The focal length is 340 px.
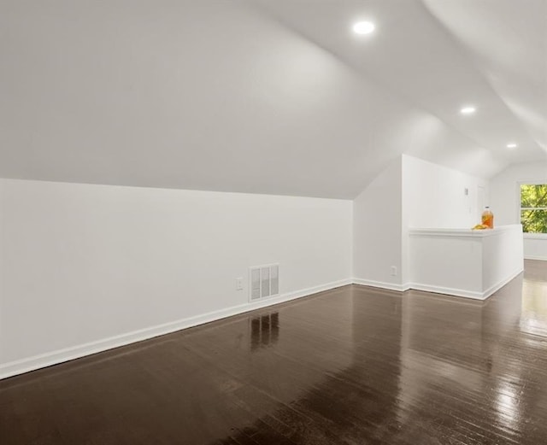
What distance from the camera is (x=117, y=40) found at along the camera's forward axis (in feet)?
6.38

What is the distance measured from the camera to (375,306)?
418cm

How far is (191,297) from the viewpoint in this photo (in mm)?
3428

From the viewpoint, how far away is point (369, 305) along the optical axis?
4.22m

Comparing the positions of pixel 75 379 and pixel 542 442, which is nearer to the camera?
pixel 542 442

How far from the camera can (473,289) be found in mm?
4555

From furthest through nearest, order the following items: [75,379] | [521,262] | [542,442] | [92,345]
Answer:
1. [521,262]
2. [92,345]
3. [75,379]
4. [542,442]

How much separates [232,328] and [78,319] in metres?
1.36

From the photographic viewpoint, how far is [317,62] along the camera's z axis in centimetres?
281

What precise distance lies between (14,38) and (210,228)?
224cm

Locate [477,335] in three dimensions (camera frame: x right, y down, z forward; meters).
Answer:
(1.91, 1.06, 3.17)

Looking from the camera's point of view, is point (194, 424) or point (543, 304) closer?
point (194, 424)

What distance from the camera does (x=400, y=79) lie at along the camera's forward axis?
3.28 metres

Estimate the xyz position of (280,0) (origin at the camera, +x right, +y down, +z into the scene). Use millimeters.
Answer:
(45, -1383, 2105)

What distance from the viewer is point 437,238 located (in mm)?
4887

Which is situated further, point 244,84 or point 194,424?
point 244,84

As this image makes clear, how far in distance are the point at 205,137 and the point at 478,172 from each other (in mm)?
7327

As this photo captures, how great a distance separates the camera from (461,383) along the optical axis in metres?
2.24

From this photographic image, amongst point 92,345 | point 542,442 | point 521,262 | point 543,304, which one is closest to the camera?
point 542,442

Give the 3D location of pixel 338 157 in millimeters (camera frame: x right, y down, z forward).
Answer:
(813, -818, 4262)

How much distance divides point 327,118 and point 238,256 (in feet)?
5.90

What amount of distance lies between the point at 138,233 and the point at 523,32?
319 cm

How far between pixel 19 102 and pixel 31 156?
0.46 metres
